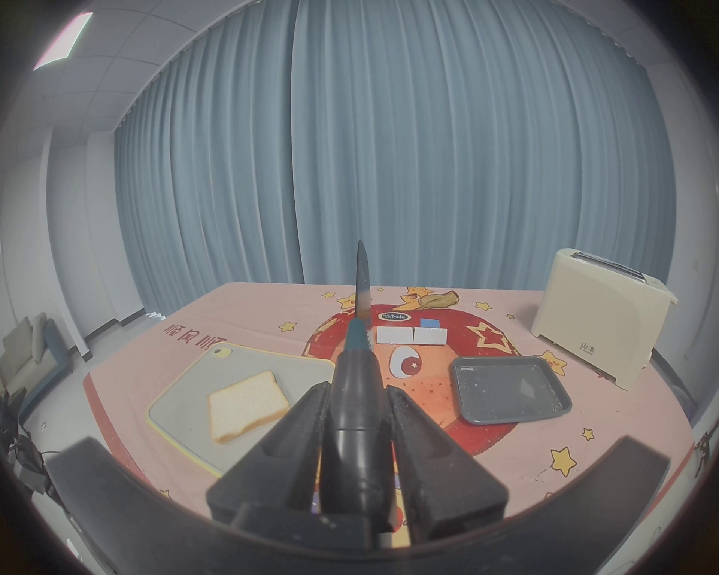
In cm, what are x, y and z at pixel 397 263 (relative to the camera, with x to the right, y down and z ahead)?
(20.3, -12.5, 101.4)

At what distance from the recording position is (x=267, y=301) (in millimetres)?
488

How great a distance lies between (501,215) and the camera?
80.7 cm

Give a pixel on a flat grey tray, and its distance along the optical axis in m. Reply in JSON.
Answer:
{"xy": [510, 389], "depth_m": 0.193}

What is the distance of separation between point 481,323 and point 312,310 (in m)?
0.36

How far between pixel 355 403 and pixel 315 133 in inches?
46.28

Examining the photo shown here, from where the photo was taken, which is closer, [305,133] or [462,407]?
[462,407]

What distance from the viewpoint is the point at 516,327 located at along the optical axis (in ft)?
1.03

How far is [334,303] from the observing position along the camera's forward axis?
0.47 m

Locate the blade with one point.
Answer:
(361,288)

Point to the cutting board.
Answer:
(180, 407)

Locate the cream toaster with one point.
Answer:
[598,313]

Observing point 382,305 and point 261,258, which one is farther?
point 261,258

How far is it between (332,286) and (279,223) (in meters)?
0.70

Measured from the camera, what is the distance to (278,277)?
46.93 inches

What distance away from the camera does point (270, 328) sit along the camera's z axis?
0.37 meters

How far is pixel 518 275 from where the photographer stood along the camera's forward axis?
2.927ft

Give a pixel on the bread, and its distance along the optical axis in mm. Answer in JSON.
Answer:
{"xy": [245, 404], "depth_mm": 191}

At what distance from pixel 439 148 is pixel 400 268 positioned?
63.4 centimetres

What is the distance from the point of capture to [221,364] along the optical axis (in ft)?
0.88

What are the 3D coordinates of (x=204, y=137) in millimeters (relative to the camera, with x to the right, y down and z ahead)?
(-1086, -1053, 912)

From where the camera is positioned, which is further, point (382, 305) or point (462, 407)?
point (382, 305)
